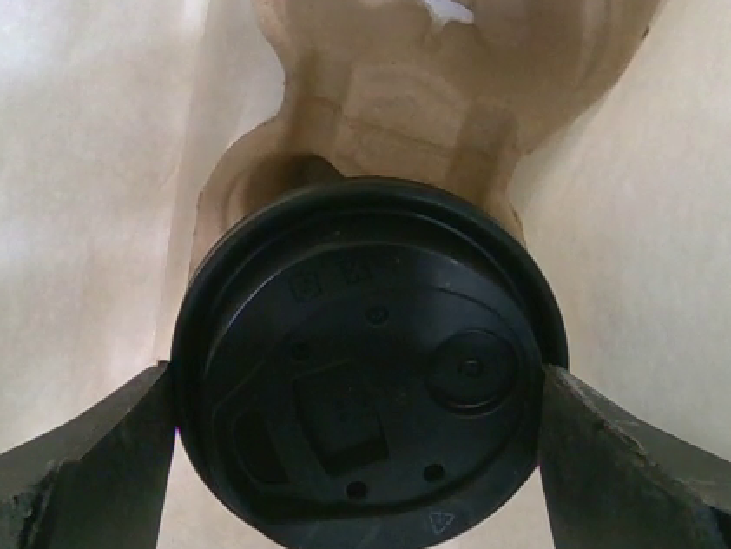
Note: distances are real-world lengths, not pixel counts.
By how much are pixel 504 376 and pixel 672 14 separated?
129mm

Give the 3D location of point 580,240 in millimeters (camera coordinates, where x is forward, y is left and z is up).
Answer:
(233, -74, 11)

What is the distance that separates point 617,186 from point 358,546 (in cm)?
14.3

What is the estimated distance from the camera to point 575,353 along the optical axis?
0.819 ft

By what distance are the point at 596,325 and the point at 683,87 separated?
8.4 centimetres

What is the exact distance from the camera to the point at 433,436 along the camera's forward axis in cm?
14.4

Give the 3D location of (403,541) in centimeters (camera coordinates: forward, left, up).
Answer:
(15.0, -0.9, -6.0)

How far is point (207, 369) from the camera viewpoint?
0.450 feet

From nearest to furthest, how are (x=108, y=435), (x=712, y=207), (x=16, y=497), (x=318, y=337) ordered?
1. (x=16, y=497)
2. (x=108, y=435)
3. (x=318, y=337)
4. (x=712, y=207)

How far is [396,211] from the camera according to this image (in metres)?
0.141

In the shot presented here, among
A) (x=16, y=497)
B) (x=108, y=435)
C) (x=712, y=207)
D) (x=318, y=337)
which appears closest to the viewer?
(x=16, y=497)

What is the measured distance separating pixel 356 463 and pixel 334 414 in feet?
0.042

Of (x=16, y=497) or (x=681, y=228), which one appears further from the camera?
(x=681, y=228)

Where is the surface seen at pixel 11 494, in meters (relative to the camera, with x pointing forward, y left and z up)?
(0.080, 0.043, -0.027)

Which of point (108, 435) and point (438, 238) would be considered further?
point (438, 238)

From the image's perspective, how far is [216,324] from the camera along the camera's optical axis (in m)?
0.142

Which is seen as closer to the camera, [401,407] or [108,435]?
[108,435]

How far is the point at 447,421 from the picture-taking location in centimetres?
14.3

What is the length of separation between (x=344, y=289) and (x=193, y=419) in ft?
0.147

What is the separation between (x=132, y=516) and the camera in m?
0.116

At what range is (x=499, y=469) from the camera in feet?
0.480

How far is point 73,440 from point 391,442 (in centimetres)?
6.6

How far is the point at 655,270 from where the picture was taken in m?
0.230
